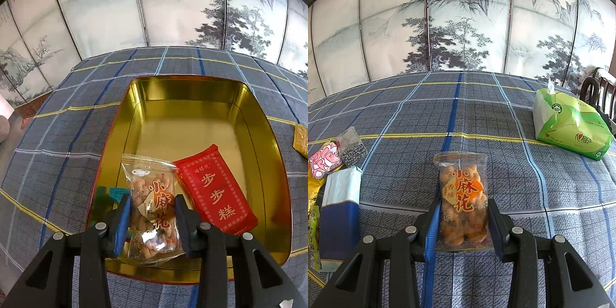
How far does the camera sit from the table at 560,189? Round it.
Approximately 5 inches.

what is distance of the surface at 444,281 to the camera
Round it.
Approximately 3 inches.

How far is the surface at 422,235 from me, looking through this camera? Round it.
Approximately 3 inches.

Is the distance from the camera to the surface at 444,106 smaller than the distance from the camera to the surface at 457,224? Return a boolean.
False

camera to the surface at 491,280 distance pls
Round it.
Approximately 3 inches.

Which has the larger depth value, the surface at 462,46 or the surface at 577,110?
The surface at 462,46.

